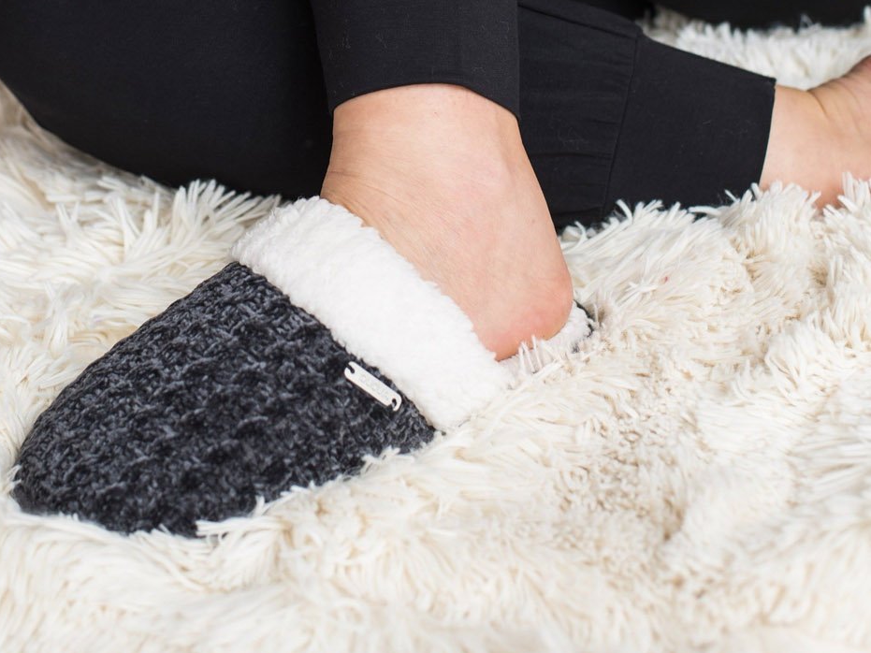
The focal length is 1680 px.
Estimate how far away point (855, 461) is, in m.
0.654
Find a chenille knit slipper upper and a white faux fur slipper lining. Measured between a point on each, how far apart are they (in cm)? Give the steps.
Chenille knit slipper upper: at (265, 384), depth ≈ 67.5 cm
White faux fur slipper lining: at (382, 306), depth ≈ 68.1 cm
Offset across the image ≈ 5.6 cm
Depth offset = 68.1 − 67.5 = 0.6 cm
Total distance = √(offset across the image² + depth offset²) = √(5.6² + 0.6²) = 5.6 cm
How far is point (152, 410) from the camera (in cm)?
67.6
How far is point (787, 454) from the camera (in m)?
0.669
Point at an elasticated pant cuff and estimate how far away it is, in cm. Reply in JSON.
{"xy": [415, 14], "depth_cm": 70.8}
